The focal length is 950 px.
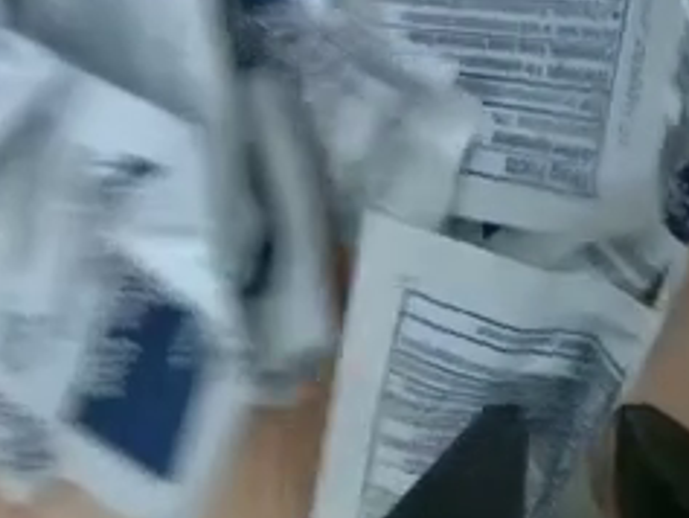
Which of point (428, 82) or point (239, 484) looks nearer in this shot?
point (428, 82)

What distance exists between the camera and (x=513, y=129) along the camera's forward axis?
0.331 ft

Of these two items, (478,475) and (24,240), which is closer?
(478,475)

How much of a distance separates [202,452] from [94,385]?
0.019 meters

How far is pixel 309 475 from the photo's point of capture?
0.129m

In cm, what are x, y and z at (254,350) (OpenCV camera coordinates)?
(-1.0, 1.1, 11.8)

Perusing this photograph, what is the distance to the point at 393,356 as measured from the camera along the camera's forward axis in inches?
4.33

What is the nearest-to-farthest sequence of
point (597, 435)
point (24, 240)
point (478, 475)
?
point (478, 475)
point (597, 435)
point (24, 240)

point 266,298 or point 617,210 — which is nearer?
point 617,210

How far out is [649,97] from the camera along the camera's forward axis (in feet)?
0.303

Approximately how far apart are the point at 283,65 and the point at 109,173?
0.080ft

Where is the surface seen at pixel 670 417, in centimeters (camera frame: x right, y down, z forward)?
(3.5, 1.7, 9.7)

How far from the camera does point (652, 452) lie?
0.286 ft

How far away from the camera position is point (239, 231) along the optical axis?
116 millimetres

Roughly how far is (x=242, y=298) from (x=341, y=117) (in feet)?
0.080

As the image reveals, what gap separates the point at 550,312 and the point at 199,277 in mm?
40

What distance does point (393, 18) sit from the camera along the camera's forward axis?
10.7 centimetres

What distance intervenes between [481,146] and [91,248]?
0.167 feet

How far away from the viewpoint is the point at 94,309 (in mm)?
125

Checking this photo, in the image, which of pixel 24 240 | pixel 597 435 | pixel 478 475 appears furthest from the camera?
pixel 24 240

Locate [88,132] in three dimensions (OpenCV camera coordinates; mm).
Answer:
(-30, -15, 121)

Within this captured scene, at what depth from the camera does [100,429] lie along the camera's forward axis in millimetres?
125

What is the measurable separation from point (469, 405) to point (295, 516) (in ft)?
0.119
